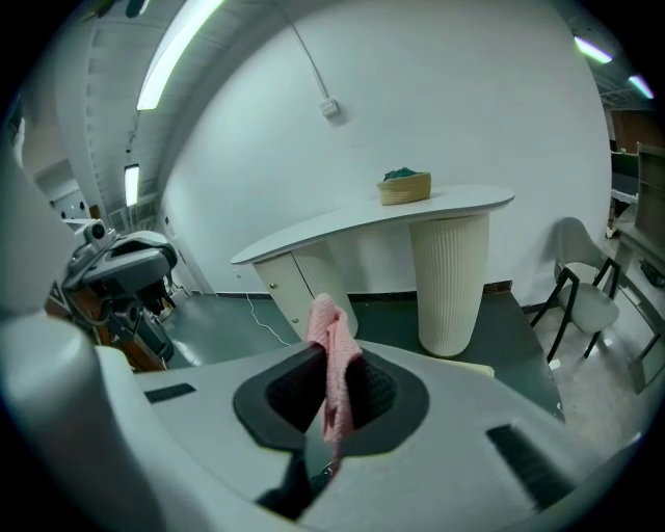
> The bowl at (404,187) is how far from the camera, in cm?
45.8
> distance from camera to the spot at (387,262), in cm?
102.7
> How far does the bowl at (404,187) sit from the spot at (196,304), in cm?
381.8
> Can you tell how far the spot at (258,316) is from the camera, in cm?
155.2
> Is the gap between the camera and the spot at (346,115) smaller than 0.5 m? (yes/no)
No.
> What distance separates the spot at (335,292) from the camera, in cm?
81.3
